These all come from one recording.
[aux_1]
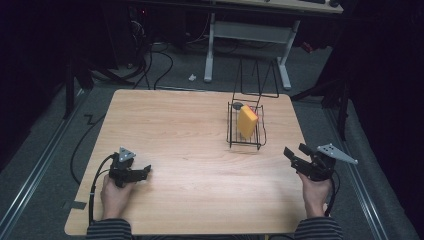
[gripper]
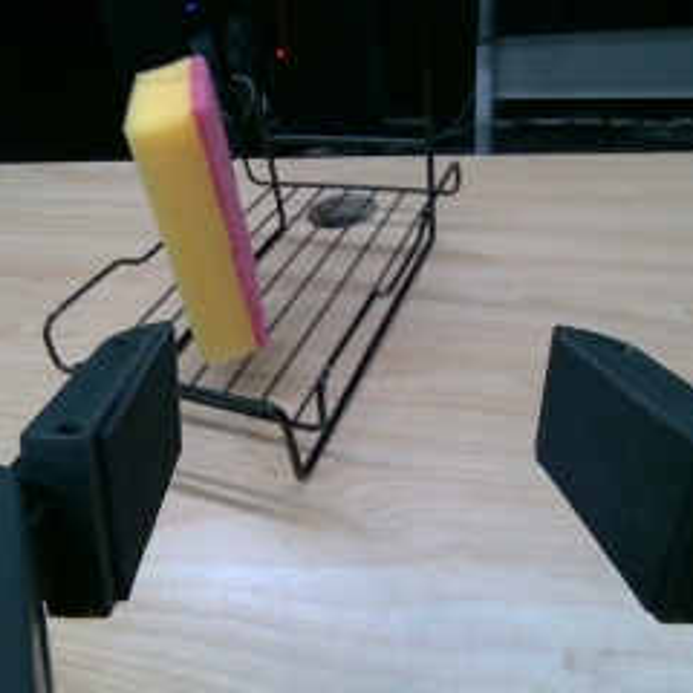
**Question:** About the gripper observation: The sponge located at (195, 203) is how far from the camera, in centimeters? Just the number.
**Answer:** 23

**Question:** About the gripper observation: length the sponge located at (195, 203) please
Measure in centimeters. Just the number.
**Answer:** 12

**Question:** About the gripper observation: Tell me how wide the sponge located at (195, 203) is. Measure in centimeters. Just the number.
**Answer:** 3

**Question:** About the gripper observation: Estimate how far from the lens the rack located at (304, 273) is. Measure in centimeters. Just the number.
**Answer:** 39

